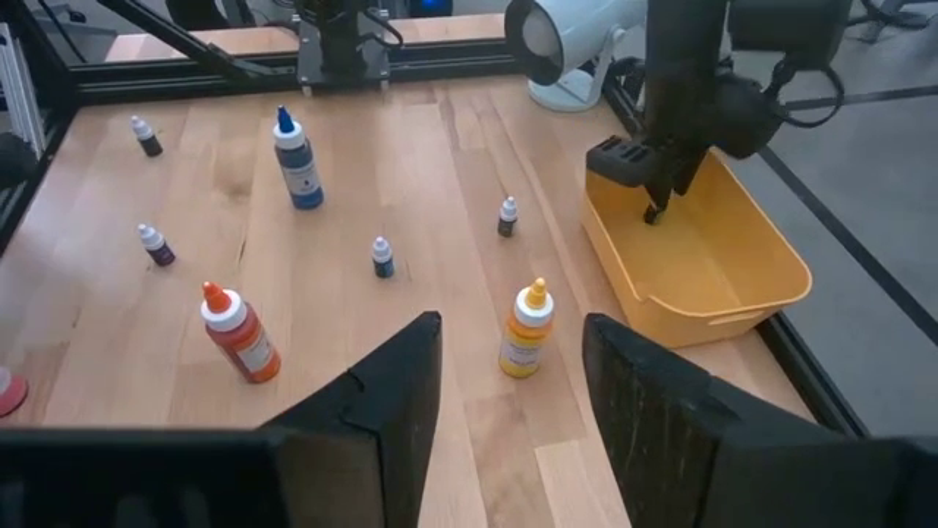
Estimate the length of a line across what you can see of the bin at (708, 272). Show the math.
Actual span ≈ 15.2 cm
Edge pixels: (608, 279), (757, 207)
Span in the image = √((757 − 608)² + (279 − 207)²) = 165 px
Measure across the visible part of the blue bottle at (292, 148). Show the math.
Actual span ≈ 11.3 cm
Edge pixels: (279, 106), (311, 208)
Span in the image = √((311 − 279)² + (208 − 106)²) = 107 px
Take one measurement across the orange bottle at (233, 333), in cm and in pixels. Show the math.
Actual span ≈ 3.5 cm
Edge pixels: (218, 347), (256, 314)
Span in the image = √((256 − 218)² + (347 − 314)²) = 50 px
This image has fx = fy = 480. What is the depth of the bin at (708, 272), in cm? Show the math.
Depth = focal length × actual span ÷ span in the image = 480 × 15.2 ÷ 165 = 44.2 cm
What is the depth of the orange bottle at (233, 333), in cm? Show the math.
Depth = focal length × actual span ÷ span in the image = 480 × 3.5 ÷ 50 = 33.6 cm
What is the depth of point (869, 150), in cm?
201.2
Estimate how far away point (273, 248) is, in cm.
48.6
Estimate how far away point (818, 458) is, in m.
0.04
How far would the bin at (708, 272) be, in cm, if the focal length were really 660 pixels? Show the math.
Depth = focal length × actual span ÷ span in the image = 660 × 15.2 ÷ 165 = 60.8 cm
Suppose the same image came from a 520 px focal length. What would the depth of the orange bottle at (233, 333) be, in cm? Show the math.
Depth = focal length × actual span ÷ span in the image = 520 × 3.5 ÷ 50 = 36.4 cm
